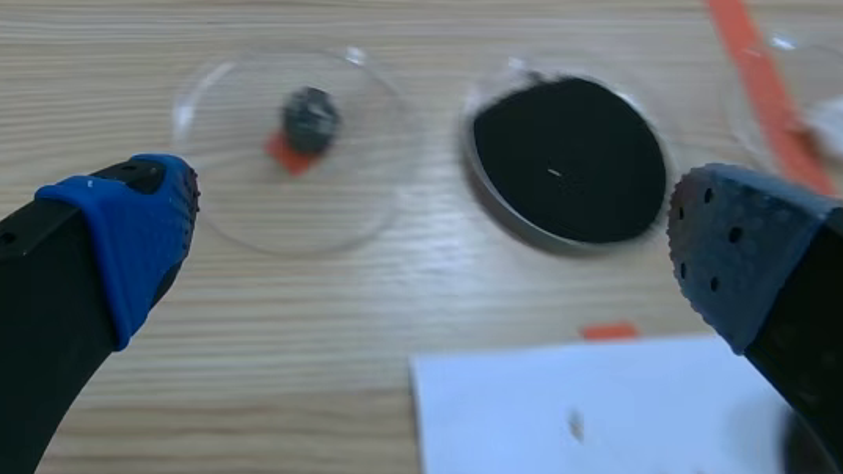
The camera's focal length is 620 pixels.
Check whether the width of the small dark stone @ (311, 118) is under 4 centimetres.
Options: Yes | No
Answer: Yes
